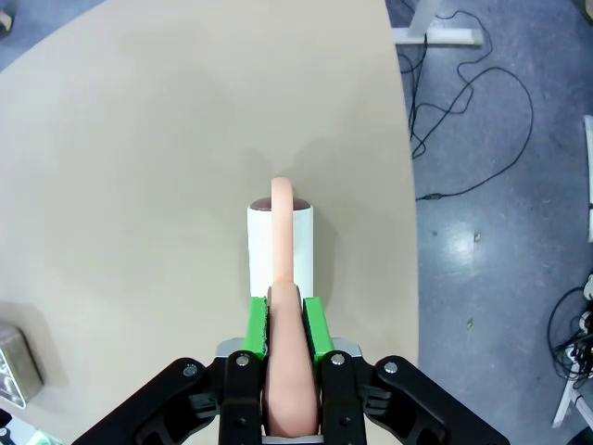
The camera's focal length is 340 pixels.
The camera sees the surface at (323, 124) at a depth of 24.1 cm.
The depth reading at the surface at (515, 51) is 94.0 cm.
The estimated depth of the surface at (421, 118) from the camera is 105.5 cm.
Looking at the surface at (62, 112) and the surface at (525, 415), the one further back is the surface at (525, 415).
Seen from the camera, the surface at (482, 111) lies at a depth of 101.1 cm.
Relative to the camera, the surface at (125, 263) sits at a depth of 29.6 cm.
